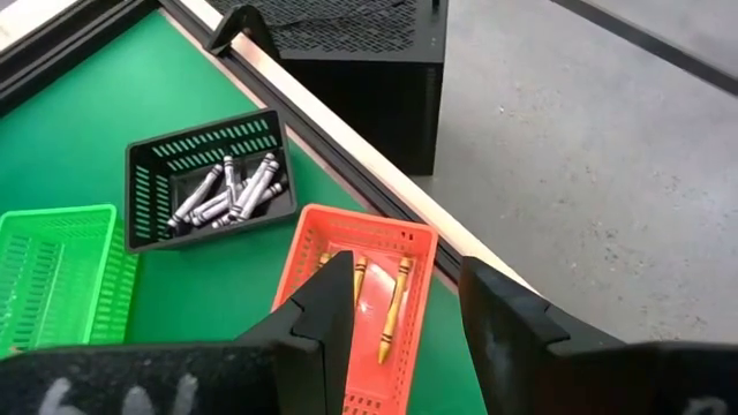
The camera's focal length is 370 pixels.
Which one is less far from the gripper tips: the black basket near (151, 173) or the orange basket near (397, 235)? Reply in plain English.
Answer:
Closer one's the orange basket.
